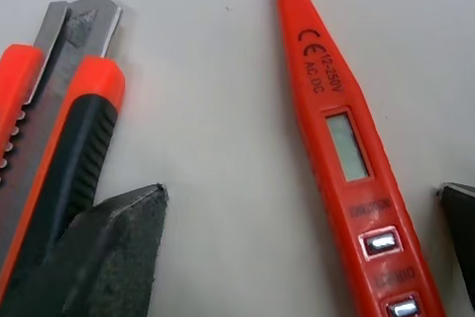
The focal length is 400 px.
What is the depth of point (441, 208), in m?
0.097
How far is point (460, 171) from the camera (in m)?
0.100
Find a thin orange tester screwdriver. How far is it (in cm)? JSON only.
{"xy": [402, 316], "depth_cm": 8.0}
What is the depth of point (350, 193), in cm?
8.8
